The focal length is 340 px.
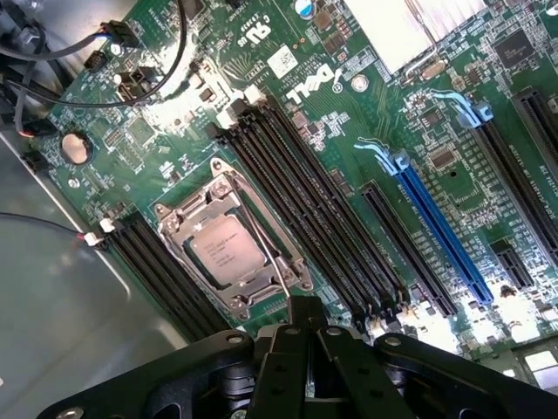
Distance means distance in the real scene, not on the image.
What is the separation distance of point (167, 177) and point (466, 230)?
18.2 centimetres

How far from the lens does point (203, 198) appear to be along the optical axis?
0.709 ft

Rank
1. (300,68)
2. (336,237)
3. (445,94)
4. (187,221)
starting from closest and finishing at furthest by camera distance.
1. (445,94)
2. (300,68)
3. (336,237)
4. (187,221)

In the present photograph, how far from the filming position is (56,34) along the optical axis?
0.224 metres

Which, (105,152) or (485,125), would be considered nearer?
(485,125)

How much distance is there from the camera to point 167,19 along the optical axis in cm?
18.8

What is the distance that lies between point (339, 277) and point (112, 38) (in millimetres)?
188

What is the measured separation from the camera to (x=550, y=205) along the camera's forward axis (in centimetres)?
17.0

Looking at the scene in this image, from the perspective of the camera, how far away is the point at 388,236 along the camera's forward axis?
0.199m

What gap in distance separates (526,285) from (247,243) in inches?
6.20

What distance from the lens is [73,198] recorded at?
25.3 cm

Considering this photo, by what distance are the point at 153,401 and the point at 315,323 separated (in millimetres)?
65

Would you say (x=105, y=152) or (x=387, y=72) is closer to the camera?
(x=387, y=72)

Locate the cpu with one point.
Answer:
(228, 250)

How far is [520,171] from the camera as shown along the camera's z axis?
0.526 ft

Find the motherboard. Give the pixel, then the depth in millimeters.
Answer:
(349, 157), 188 millimeters

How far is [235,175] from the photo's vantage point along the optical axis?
0.686ft

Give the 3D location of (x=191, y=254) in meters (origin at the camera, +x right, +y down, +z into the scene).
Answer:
(-0.060, 0.028, 0.238)

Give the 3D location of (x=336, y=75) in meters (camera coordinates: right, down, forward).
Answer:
(0.030, -0.070, 0.175)
